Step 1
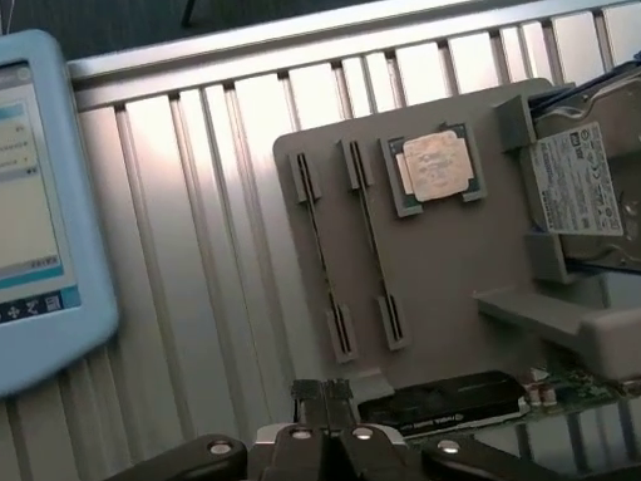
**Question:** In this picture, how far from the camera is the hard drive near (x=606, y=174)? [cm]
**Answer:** 26.6 centimetres

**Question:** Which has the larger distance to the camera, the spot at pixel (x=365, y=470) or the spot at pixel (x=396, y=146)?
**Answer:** the spot at pixel (x=396, y=146)

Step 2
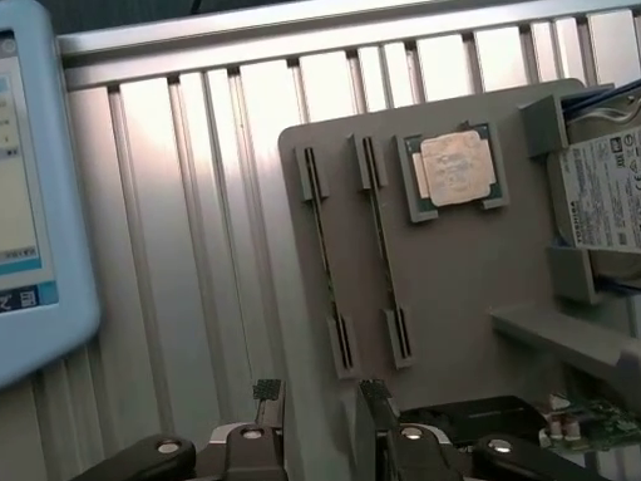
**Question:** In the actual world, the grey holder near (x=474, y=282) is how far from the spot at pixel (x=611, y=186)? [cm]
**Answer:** 9.9 centimetres

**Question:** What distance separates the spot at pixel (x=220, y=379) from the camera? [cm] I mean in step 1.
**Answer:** 35.1 centimetres

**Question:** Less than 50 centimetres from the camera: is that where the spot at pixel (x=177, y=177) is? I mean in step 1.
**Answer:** yes

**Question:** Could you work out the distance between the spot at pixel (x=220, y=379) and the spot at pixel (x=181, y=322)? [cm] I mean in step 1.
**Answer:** 4.9 centimetres

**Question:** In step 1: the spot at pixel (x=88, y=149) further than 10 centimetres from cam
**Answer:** yes

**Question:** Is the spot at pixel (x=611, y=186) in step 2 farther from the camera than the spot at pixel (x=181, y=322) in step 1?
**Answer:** no

